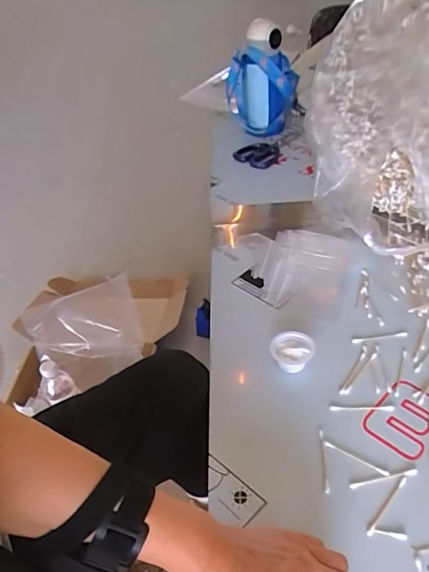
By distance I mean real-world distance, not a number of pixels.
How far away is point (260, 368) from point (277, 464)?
134 millimetres

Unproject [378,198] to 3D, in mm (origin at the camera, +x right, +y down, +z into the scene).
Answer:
(267, -139, 747)

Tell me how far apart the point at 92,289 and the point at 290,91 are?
2.224ft

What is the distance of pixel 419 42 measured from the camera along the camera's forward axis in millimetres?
646

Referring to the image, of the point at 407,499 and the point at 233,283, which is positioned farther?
the point at 233,283

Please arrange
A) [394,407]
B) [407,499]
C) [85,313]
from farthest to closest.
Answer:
1. [85,313]
2. [394,407]
3. [407,499]

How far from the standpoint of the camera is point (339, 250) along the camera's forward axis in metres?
0.705

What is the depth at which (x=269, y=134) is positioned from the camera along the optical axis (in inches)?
41.19

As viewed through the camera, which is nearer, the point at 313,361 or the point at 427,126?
the point at 313,361

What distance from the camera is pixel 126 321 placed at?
1.142 metres

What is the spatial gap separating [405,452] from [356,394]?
0.085 meters

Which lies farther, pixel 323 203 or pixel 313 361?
pixel 323 203

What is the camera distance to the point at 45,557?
0.327 m

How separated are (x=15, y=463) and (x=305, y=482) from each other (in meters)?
0.285

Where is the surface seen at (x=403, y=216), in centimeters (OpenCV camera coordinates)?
(31.2, -11.2, 75.2)

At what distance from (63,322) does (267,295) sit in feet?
2.164

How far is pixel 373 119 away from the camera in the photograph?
731 millimetres

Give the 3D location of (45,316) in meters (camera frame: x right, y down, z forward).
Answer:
(-0.423, 0.082, 1.153)

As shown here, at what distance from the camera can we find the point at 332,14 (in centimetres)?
112.4

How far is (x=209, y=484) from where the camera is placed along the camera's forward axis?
1.499ft

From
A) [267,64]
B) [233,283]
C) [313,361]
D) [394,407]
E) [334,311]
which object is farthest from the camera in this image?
[267,64]

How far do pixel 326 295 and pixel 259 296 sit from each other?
97 mm

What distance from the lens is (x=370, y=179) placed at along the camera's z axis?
733 millimetres
